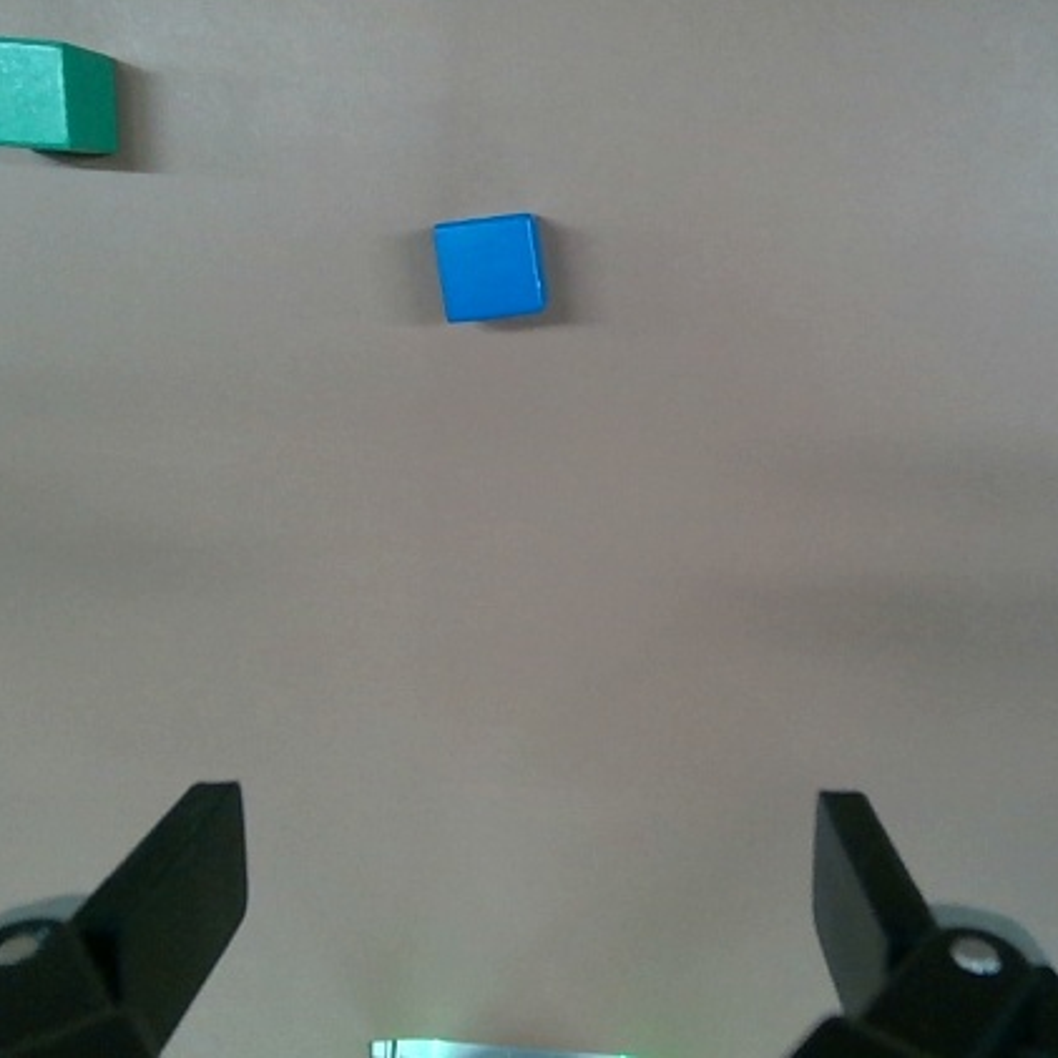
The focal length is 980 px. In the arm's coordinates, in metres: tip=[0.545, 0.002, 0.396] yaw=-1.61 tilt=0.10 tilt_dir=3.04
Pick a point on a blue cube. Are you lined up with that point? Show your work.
Blue cube: at (491, 267)
Spot straight below the gripper: (582, 412)
Gap right in the image ~ -0.043 m
Gap up in the image ~ 0.082 m
Image right, in the arm's axes = (cos(yaw), sin(yaw)) = (cos(-1.61), sin(-1.61)) = (-0.039, -0.999)
Image up, in the arm's axes = (-sin(yaw), cos(yaw)) = (0.999, -0.039)
Move = gap right * image right + gap up * image up = -0.043 * (-0.039, -0.999) + 0.082 * (0.999, -0.039) = (0.084, 0.040) m
Goal = tip + move = (0.545, 0.002) + (0.084, 0.040) = (0.629, 0.042) m
Length of the move = sqrt(0.084**2 + 0.040**2) = 0.093 m
Lined up (within 0.02 m)? 0.093 >= 0.02, so no
